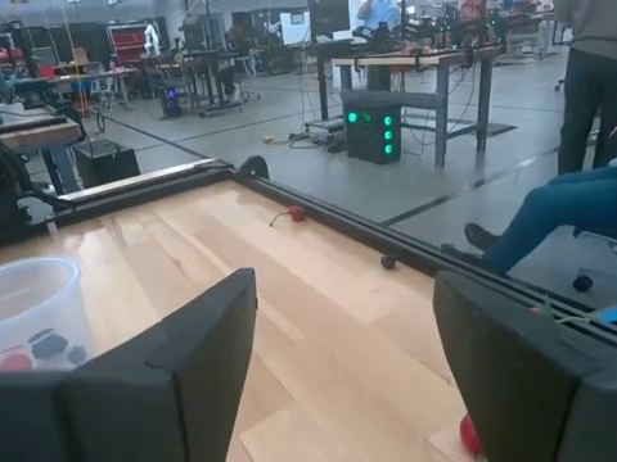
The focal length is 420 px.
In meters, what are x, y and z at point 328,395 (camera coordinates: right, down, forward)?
(0.014, 0.114, 0.287)

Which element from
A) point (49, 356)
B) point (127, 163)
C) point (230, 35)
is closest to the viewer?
point (49, 356)

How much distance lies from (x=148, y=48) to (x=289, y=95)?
5.311ft

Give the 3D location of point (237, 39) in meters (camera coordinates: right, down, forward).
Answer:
(-0.789, -2.118, 4.526)

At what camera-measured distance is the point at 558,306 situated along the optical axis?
0.33 metres

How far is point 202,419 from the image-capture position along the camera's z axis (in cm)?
7.0

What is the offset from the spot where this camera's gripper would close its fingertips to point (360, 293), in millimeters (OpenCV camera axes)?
(41, 43, 297)

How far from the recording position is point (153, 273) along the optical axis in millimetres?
484

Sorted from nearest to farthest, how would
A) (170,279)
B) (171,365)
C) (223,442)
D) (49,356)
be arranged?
(171,365) → (223,442) → (49,356) → (170,279)

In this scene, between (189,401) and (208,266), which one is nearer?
(189,401)

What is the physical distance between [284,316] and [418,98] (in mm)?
3056

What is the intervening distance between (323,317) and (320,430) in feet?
0.40

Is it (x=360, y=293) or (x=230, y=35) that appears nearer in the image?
(x=360, y=293)

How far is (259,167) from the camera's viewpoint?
769 mm

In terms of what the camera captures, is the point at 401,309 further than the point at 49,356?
Yes

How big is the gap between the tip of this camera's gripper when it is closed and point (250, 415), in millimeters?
206

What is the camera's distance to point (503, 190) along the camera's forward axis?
261.1 centimetres

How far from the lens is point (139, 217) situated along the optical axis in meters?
0.66

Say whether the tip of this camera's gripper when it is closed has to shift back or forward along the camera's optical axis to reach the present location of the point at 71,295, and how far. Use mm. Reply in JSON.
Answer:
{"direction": "forward", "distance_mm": 200}

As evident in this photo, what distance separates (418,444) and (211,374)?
0.22 metres

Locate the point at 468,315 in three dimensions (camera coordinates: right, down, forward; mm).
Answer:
(34, 18, 87)

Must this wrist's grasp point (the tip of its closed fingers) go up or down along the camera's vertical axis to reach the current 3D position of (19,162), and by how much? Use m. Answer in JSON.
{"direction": "up", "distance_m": 0.122}

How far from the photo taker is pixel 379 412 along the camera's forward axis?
0.27 m

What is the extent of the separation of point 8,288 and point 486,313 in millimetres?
394

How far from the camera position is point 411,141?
145.06 inches

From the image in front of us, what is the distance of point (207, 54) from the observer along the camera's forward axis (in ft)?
14.86
